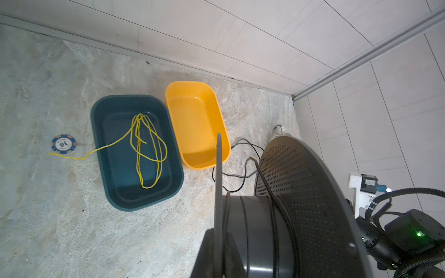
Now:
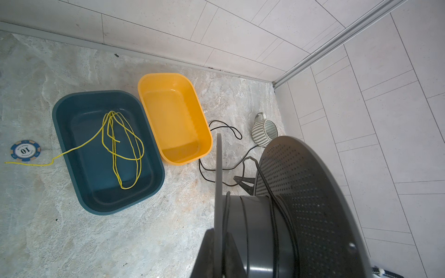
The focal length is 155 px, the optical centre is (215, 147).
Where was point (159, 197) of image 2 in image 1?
[175, 199]
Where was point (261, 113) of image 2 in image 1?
[279, 125]
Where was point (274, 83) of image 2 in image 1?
[293, 96]
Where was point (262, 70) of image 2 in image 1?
[282, 83]
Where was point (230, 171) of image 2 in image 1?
[244, 180]
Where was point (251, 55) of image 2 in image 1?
[273, 68]
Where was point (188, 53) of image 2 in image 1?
[212, 63]
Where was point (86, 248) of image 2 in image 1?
[106, 241]
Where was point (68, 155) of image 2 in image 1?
[100, 151]
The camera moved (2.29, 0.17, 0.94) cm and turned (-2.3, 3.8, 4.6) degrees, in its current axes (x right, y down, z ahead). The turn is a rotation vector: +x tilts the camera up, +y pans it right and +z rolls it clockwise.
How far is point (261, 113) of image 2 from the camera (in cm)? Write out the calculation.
In image 1: (279, 125)
Lens distortion: small
Corrected for the turn = (279, 125) rotated by (2.3, -3.8, -4.6) degrees = (266, 115)
Shift in x = 266 − 261 = 5 px, too small to triangulate
Depth by eye ≈ 63.8 cm
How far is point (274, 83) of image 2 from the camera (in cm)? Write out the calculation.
In image 1: (293, 96)
Lens distortion: small
Corrected for the turn = (293, 96) rotated by (2.3, -3.8, -4.6) degrees = (277, 85)
Shift in x = 277 − 274 = 3 px, too small to triangulate
Depth by eye ≈ 87.4 cm
